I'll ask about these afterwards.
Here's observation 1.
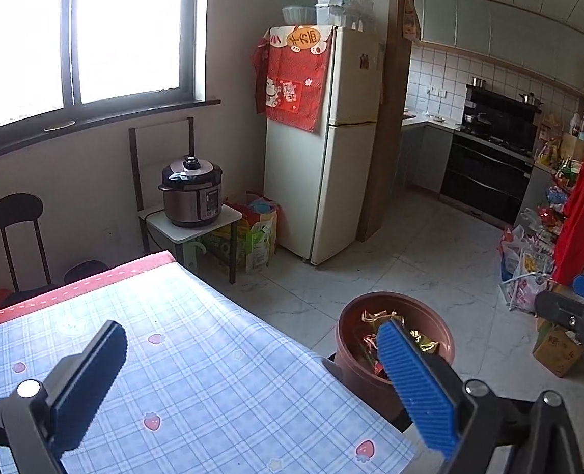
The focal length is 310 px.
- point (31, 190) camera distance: 3.2 ft
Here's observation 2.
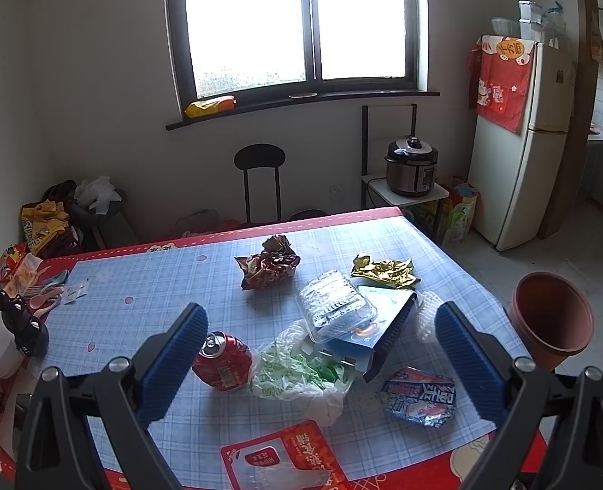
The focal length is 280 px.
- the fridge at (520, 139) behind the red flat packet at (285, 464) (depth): 2.8 ft
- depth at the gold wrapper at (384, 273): 1.8 ft
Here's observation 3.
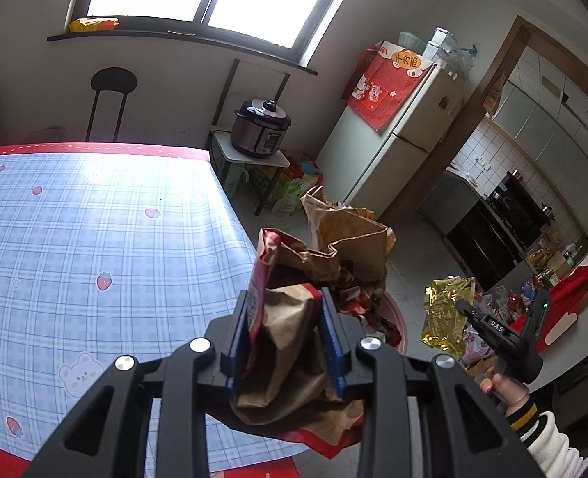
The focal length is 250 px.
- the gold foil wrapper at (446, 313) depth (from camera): 1.1 ft
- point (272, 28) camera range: 3.7 ft
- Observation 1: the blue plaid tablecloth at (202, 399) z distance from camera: 1.3 ft
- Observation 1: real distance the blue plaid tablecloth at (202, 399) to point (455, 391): 1.4 ft
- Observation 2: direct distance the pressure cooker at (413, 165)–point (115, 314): 4.4 ft
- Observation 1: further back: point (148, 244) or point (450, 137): point (450, 137)
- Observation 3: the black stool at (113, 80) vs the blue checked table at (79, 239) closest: the blue checked table
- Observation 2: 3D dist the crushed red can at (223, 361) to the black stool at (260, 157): 3.4 ft
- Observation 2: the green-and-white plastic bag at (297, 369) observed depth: 1.2 ft
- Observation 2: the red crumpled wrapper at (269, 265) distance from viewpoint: 1.9 ft
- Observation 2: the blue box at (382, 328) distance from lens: 1.3 ft
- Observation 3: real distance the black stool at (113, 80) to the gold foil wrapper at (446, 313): 4.4 ft
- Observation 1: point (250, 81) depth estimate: 5.5 ft
